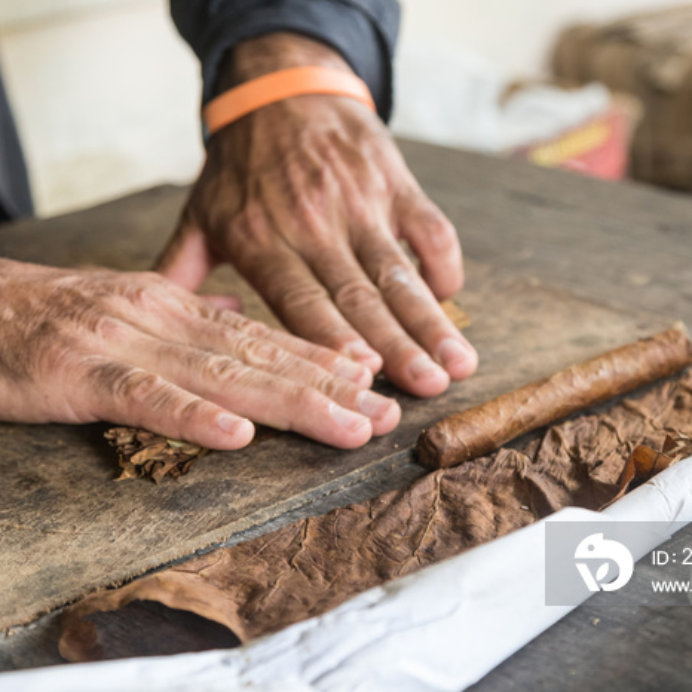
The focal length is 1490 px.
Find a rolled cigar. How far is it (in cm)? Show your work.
Pixel: (554, 397)
Opposite edges: (420, 453), (691, 343)
Span in pixels = √((691 - 420)² + (453 - 343)²) = 292 px
Real span ≈ 10.8 cm
Distance = focal length · real span / span in pixels = 1490 · 10.8 / 292 = 55.1 cm
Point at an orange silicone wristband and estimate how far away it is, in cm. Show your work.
Pixel: (281, 91)
Opposite edges: (202, 109), (358, 77)
Span in pixels = √((358 - 202)² + (109 - 77)²) = 159 px
Real span ≈ 7.5 cm
Distance = focal length · real span / span in pixels = 1490 · 7.5 / 159 = 70.3 cm
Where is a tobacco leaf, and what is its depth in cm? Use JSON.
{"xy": [452, 504], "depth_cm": 51.5}
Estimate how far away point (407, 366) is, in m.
0.587
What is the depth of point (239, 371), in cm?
56.7
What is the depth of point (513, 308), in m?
0.657
